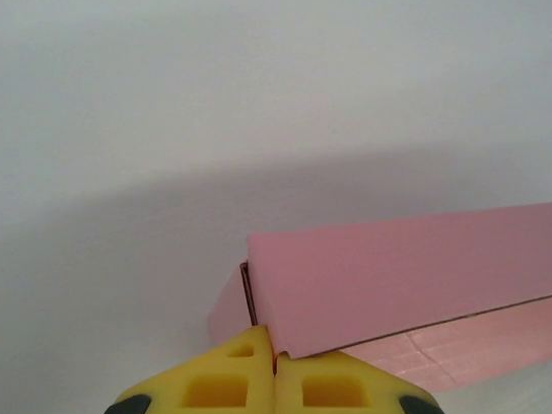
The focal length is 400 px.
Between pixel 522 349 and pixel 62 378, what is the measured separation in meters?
0.174

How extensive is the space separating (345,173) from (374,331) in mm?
155

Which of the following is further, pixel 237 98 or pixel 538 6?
pixel 538 6

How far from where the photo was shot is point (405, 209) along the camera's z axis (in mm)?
233

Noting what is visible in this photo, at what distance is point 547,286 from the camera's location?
4.20 inches

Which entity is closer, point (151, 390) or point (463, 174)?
point (151, 390)

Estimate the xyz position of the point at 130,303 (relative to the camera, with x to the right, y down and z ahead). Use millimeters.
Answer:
(-66, 44, 180)

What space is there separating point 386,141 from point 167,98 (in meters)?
0.133

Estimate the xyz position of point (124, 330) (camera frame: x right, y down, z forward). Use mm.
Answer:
(-67, 55, 176)

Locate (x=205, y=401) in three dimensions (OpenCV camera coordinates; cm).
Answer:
(-1.3, 3.6, 7.2)

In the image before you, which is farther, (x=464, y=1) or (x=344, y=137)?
(x=464, y=1)

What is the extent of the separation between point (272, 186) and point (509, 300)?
137 mm

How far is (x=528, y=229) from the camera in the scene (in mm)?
120

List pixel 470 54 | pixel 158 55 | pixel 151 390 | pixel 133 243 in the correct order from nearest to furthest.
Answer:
pixel 151 390 → pixel 133 243 → pixel 158 55 → pixel 470 54

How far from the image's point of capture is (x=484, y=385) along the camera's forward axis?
0.669 ft

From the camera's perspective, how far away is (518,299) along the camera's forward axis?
3.98 inches

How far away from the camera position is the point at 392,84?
10.49 inches

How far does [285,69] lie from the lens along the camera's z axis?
25.0cm

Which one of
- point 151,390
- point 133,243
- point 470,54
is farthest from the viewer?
point 470,54

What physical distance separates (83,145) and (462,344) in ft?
0.621

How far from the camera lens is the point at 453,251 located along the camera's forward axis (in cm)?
10.7

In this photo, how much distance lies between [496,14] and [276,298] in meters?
0.345

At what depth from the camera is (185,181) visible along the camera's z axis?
0.681ft
